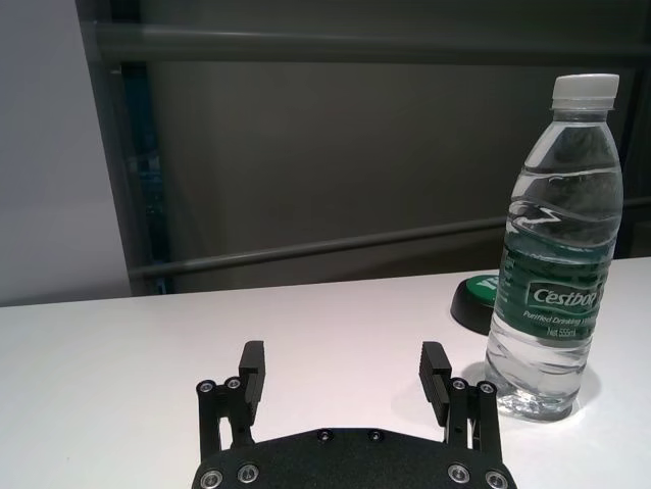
Which lies at the greater depth: the point at (480,408) or the point at (213,285)? point at (213,285)
Checking: how far is the point at (213,285) from the point at (116,194), in centimetres? A rough figure will do. Number only. 47
So how far away from us is the point at (116,194) in this picture, in centimetres? A rough figure will do. Number only. 50
Measure the straight-line distance from the point at (456,261) to the point at (267,257). (in centimetres) A rough figure will do. Number only. 58
Can you tell how far the point at (535,135) is from the camera, in centimetres? A rough figure will do. Number only. 106
Nearer to camera: the point at (348,316), or the point at (267,257)? point at (348,316)
What depth would a depth sensor at the camera report for the point at (456,261), in centimetres? A rough figure will do. Number only. 113
